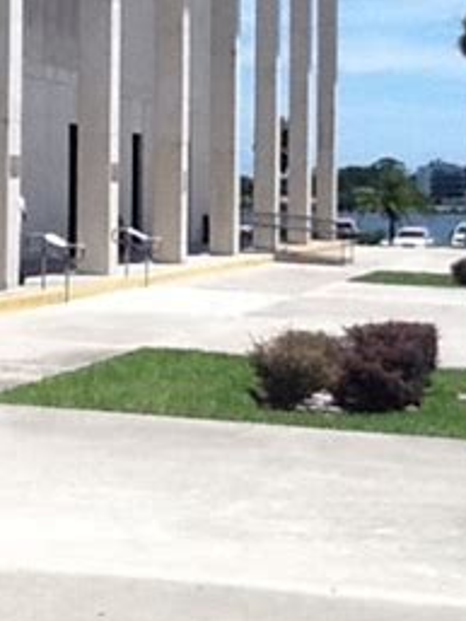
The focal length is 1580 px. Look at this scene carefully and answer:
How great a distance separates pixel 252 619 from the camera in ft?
21.4

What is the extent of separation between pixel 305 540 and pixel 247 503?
91cm

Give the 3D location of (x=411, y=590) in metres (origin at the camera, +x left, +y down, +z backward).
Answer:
(-0.79, 1.23, -7.13)

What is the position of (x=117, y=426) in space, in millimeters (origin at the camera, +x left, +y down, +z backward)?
(838, 832, -11469)

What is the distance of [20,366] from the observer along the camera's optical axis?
14.9 metres

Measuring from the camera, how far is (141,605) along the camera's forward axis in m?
6.65

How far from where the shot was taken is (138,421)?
1173 centimetres

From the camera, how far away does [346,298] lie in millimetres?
26990

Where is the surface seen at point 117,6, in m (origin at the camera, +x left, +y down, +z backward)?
(2.07, -5.42, -27.80)

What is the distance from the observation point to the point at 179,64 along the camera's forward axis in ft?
110

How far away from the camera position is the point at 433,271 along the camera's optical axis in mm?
39353

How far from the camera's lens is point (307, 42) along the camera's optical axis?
47031mm

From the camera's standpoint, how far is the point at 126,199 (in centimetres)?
3903

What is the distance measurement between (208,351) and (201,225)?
27.7 metres

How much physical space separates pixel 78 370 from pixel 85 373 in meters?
0.26

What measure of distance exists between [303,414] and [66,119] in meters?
22.3

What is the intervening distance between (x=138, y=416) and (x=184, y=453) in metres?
1.51
